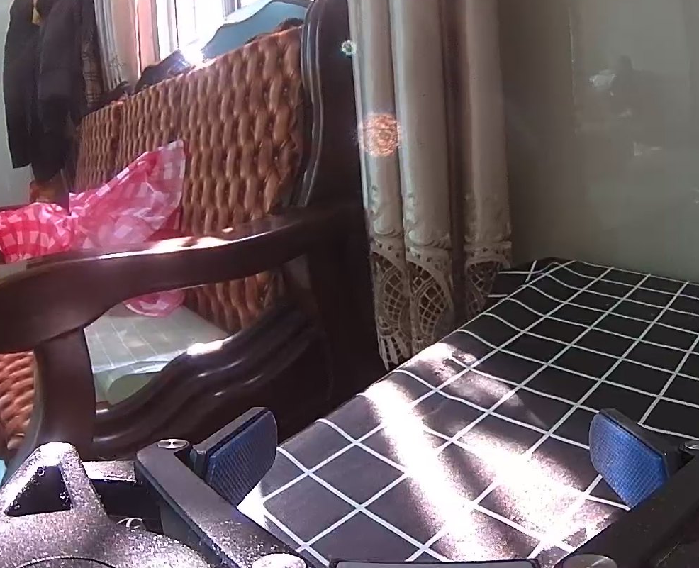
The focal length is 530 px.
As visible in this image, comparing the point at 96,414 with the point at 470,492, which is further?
the point at 96,414

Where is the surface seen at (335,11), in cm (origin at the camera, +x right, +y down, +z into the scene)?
(-3.1, -37.9, 67.4)

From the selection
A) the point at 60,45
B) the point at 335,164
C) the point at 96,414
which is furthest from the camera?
the point at 60,45

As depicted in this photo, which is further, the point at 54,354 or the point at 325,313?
the point at 325,313

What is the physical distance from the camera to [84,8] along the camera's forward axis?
166.9 cm

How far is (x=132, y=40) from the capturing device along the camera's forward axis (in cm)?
155.9

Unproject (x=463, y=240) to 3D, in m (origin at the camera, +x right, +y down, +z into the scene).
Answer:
(0.138, -0.052, 0.630)

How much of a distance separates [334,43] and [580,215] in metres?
0.404

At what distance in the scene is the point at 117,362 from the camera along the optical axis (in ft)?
2.214

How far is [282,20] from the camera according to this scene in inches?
31.88

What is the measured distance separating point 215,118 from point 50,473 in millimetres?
906

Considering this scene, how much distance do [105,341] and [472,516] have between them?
657 millimetres

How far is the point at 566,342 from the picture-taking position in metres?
0.412

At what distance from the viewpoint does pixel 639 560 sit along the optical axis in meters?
0.056

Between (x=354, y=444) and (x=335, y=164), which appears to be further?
(x=335, y=164)

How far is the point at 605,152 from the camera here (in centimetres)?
55.3

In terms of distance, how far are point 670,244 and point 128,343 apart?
2.426 feet

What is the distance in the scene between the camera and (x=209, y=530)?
72 millimetres

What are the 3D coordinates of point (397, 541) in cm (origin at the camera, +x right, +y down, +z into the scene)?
(2.0, 12.8, 24.2)

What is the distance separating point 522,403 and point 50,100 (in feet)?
6.563

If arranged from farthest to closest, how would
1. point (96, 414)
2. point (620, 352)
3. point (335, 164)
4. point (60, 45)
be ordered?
point (60, 45), point (335, 164), point (96, 414), point (620, 352)

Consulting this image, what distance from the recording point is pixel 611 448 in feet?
0.377

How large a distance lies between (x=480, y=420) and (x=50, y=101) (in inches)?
78.62
